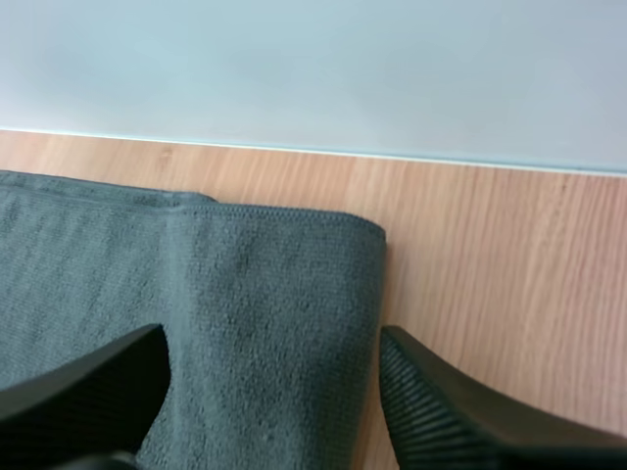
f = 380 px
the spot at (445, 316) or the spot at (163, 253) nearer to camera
The spot at (445, 316).
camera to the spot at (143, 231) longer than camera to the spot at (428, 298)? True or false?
True.
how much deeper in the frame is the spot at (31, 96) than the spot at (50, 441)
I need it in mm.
181 mm.
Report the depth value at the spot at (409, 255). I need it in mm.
162 mm.
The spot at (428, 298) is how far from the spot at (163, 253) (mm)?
147 mm.
